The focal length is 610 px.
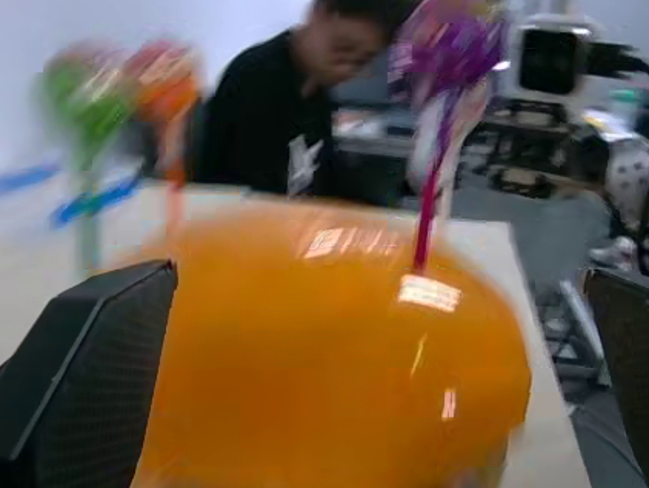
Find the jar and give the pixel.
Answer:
[323,414]

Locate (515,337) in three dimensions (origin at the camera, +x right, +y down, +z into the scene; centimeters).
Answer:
(5.8, 2.8, 18.1)

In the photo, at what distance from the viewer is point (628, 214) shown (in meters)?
0.403

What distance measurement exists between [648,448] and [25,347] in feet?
0.263

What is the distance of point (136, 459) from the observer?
0.084m

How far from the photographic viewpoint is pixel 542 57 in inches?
14.44

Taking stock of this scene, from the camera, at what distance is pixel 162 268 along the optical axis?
0.098 meters

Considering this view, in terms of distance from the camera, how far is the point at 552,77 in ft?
1.214

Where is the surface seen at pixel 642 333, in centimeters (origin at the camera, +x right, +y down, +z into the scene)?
(4.5, 1.3, 8.4)

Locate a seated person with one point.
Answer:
(292, 91)

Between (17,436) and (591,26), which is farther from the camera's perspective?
(591,26)

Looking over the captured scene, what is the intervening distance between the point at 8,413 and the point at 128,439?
25 millimetres

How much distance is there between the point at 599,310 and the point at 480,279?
0.301 feet

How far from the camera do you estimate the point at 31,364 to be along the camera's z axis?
0.064m

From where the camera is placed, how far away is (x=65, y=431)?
63mm

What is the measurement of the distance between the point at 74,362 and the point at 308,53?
3.535ft

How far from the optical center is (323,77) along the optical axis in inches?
43.44
